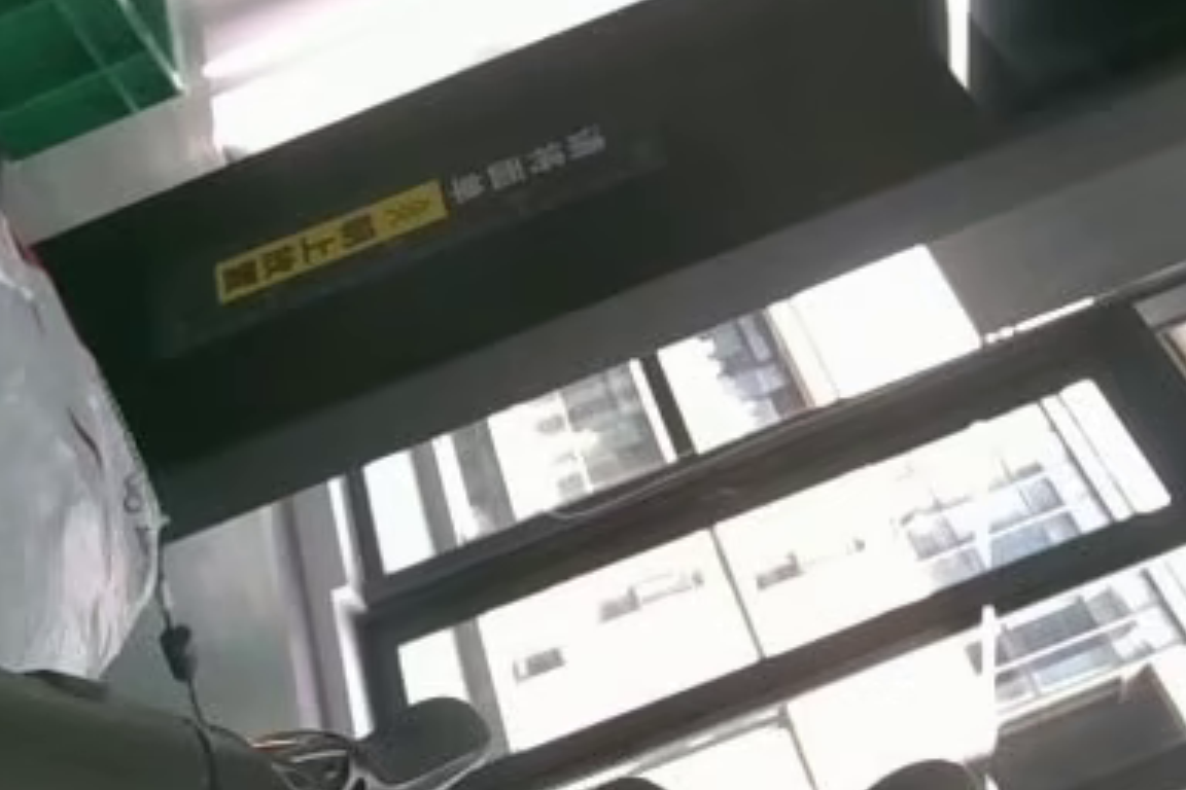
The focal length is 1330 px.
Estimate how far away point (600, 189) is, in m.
0.450
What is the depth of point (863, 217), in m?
0.431
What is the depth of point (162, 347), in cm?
45.8
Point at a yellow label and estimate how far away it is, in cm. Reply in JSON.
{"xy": [356, 232], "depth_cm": 46.2}
